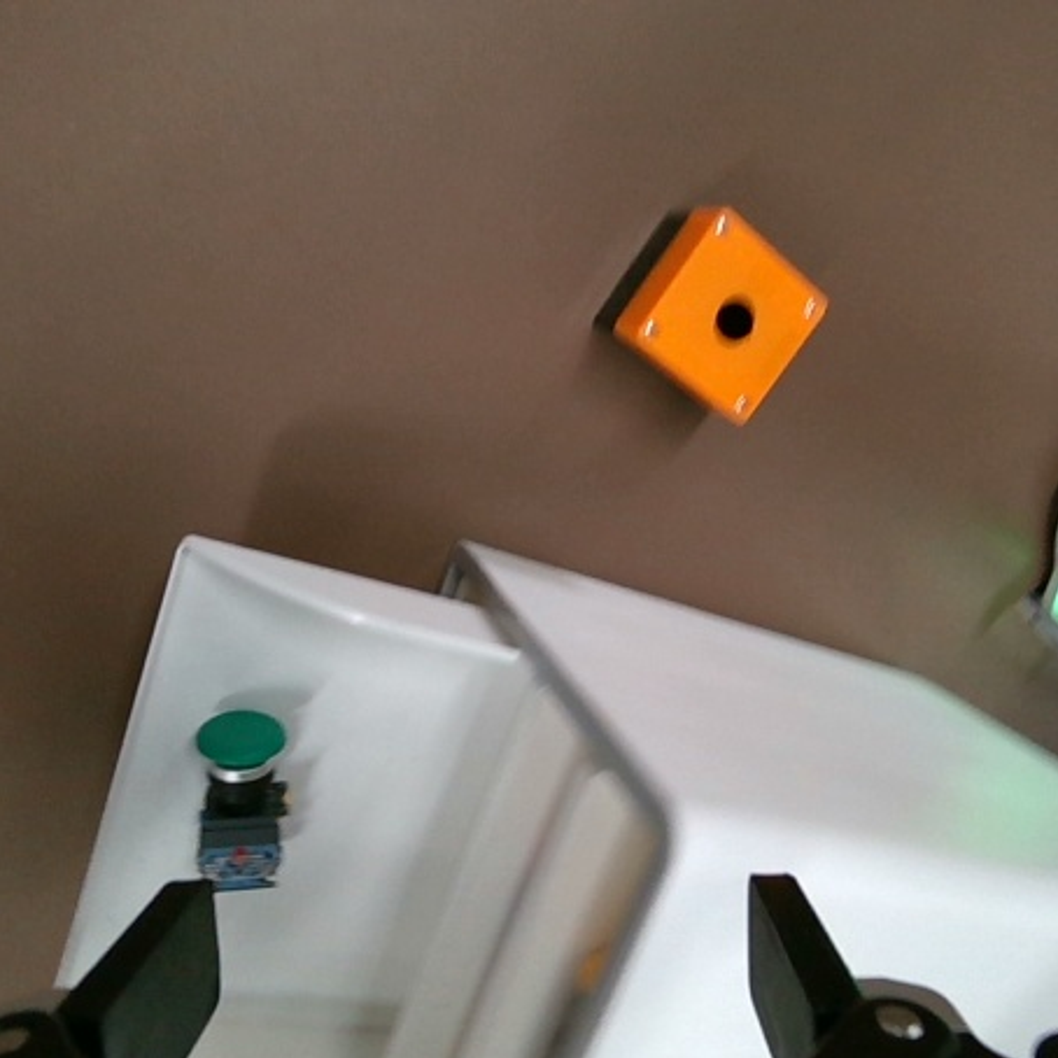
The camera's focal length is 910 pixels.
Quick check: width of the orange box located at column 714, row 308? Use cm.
9.9 cm
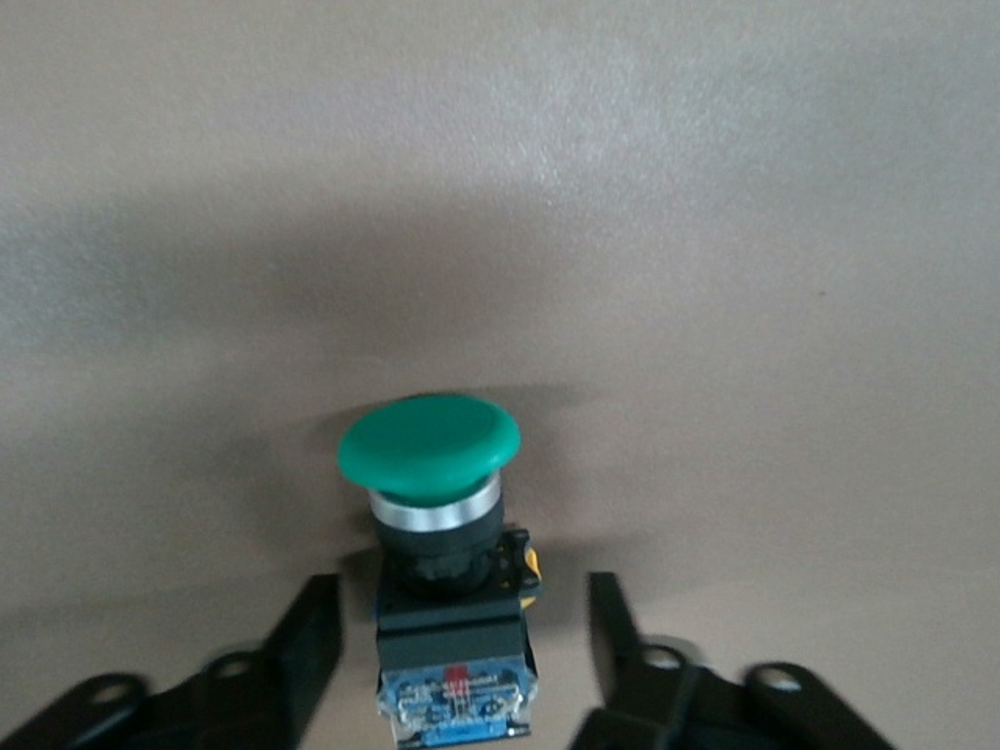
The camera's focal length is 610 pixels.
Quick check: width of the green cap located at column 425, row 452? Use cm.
3.8 cm
